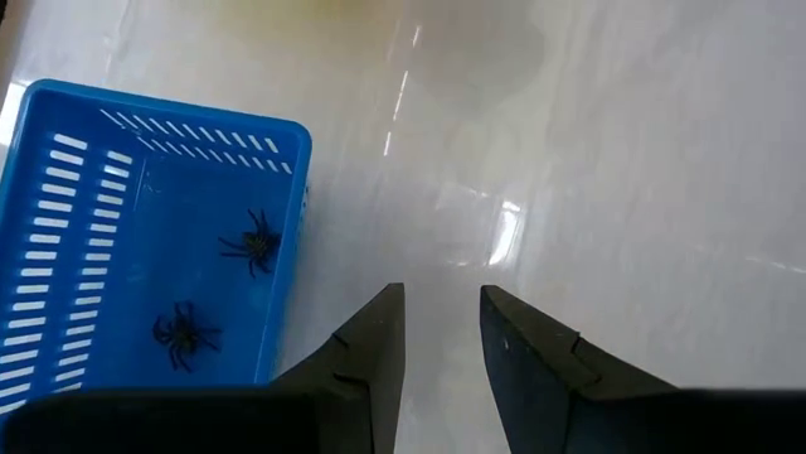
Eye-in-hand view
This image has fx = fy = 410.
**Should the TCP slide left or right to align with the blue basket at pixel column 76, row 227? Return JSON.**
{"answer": "left"}

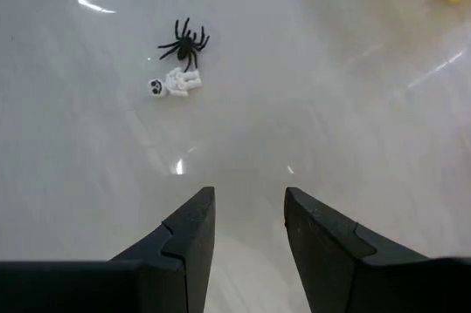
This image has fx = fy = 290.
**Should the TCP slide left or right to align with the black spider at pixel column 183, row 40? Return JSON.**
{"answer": "left"}

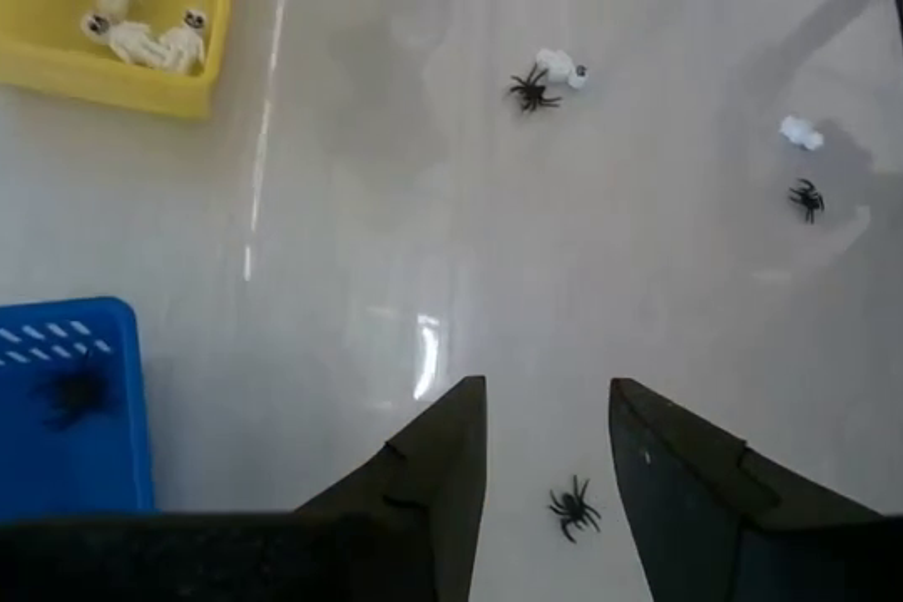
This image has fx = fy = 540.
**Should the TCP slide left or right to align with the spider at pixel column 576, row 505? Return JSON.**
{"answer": "right"}

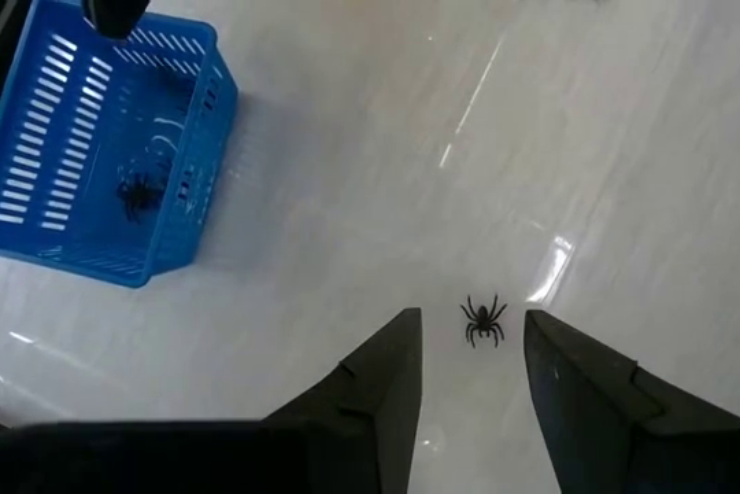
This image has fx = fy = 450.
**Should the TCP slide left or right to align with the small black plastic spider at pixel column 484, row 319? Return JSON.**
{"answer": "right"}

